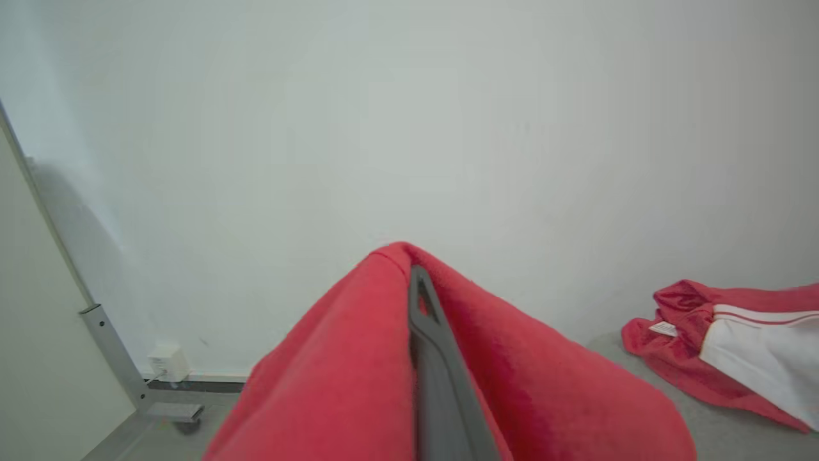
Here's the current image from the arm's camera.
Not the length, the width: how wide is the small white box? Answer in m.
0.095 metres

